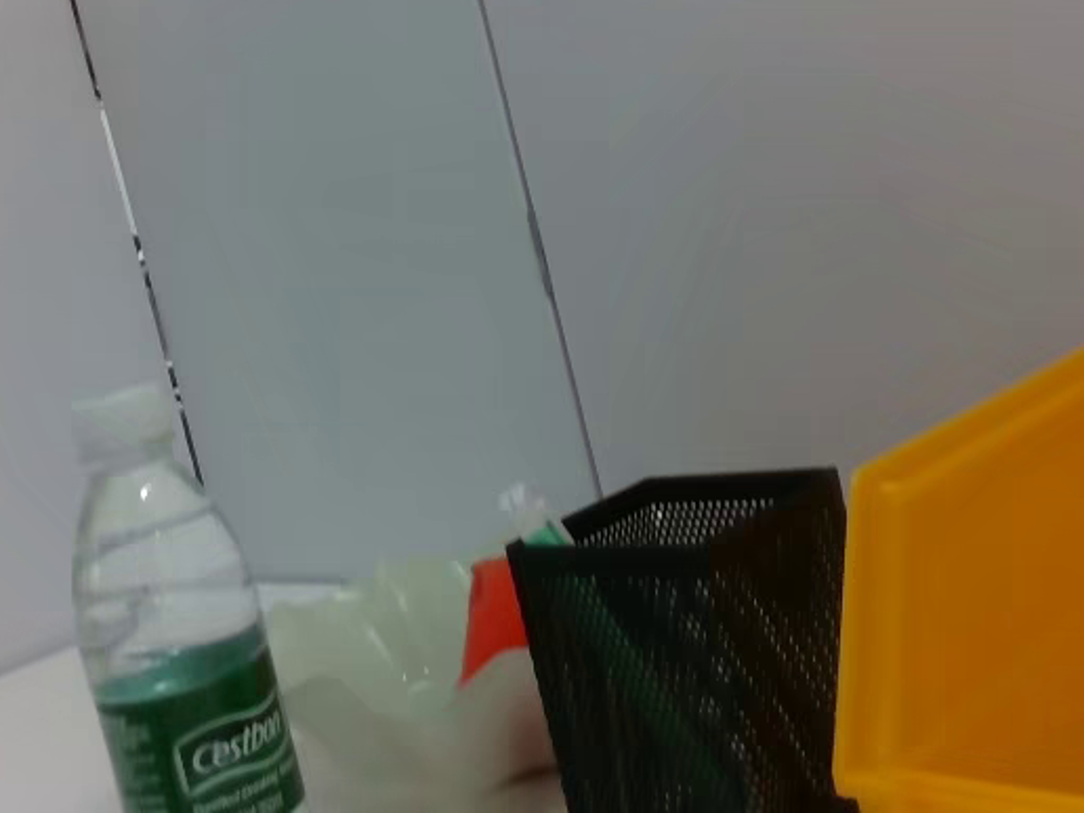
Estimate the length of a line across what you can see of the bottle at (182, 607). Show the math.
Actual span ≈ 5.7 cm
Endpoints: (79, 632), (255, 590)
Span in pixels = √((255 − 79)² + (632 − 590)²) = 181 px
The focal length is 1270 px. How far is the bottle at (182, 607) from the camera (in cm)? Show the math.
Depth = focal length × actual span / span in pixels = 1270 × 5.7 / 181 = 40.0 cm
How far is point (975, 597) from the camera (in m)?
0.314
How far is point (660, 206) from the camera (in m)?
0.617
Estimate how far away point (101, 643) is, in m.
0.414
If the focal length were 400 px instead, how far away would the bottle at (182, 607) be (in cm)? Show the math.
Depth = focal length × actual span / span in pixels = 400 × 5.7 / 181 = 12.6 cm
